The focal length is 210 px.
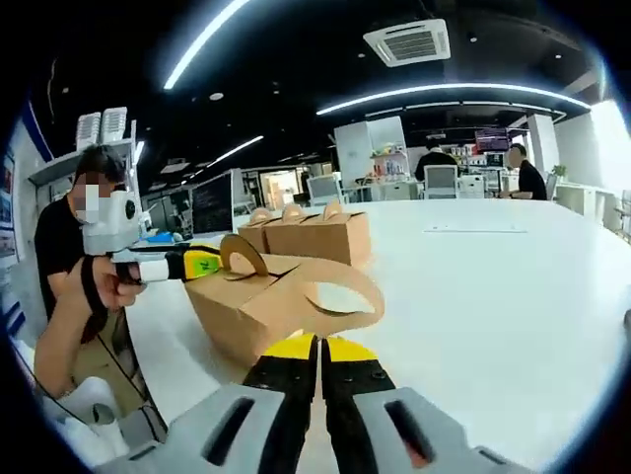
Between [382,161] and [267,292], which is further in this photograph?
[382,161]

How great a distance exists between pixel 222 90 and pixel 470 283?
3.54 m

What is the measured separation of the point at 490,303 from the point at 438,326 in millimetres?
81

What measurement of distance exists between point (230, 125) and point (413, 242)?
4.50 metres

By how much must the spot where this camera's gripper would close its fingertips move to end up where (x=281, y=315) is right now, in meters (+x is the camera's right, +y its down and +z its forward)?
(-0.039, 0.001, 0.016)

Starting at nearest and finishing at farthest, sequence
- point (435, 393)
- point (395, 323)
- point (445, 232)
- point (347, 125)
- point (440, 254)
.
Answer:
point (435, 393)
point (395, 323)
point (440, 254)
point (445, 232)
point (347, 125)

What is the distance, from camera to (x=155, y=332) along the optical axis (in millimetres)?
216

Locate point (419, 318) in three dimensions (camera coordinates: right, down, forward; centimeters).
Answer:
(10.9, 8.7, 19.5)

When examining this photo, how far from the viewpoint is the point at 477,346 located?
12.9 cm

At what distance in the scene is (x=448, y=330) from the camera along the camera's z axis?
16.4cm

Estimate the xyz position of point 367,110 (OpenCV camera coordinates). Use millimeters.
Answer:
(1159, -3091, 4233)

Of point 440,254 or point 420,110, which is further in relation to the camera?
point 420,110

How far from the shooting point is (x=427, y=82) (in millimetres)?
2551

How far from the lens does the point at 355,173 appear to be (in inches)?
199.48

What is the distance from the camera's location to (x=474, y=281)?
22.4cm

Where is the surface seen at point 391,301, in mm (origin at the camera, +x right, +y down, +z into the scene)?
(90, 78, 238)

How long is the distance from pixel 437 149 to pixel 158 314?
3.00 m

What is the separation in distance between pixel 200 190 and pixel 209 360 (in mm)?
848

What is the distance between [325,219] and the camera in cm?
36.2

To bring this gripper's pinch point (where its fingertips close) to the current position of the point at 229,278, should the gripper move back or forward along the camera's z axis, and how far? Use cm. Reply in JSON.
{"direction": "forward", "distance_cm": 4.9}

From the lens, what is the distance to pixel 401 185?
293.7 cm

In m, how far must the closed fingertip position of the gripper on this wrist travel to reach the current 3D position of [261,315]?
0.05

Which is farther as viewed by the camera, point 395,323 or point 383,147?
point 383,147

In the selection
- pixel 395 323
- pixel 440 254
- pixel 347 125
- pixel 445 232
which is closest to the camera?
pixel 395 323

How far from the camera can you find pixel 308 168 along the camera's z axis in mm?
5257

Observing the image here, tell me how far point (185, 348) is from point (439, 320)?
0.29m

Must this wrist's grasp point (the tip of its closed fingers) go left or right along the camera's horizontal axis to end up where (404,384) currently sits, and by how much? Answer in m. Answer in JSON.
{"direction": "right", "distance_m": 0.055}
